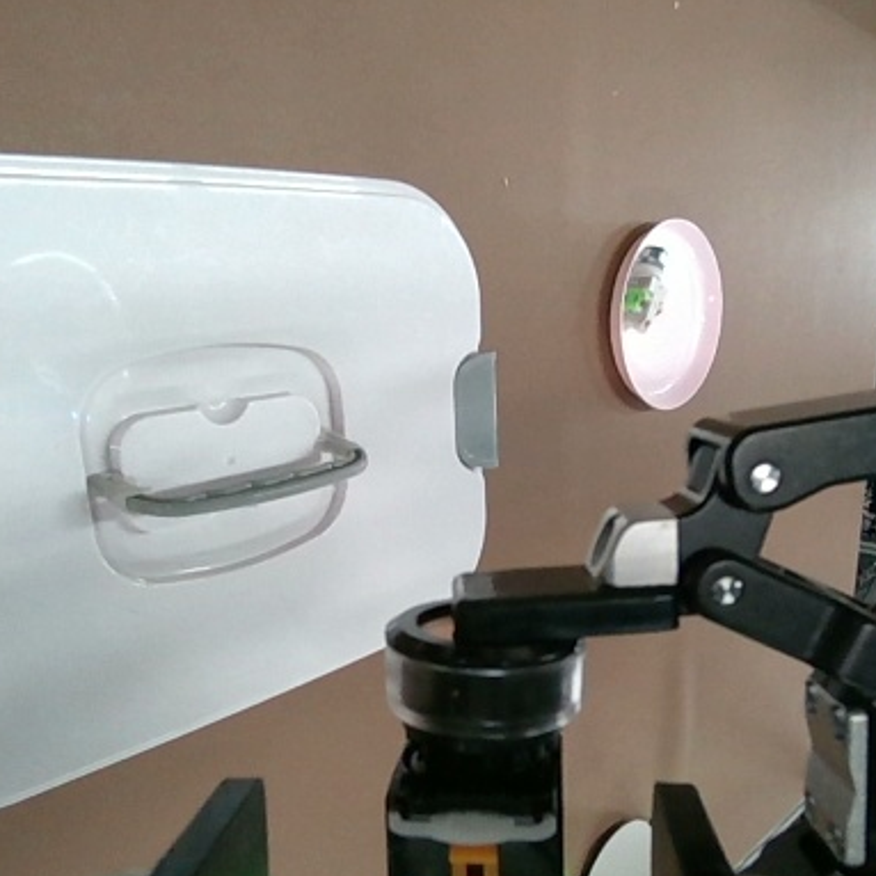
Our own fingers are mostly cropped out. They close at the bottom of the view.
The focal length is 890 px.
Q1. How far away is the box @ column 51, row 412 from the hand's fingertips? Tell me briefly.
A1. About 0.251 metres straight-line.

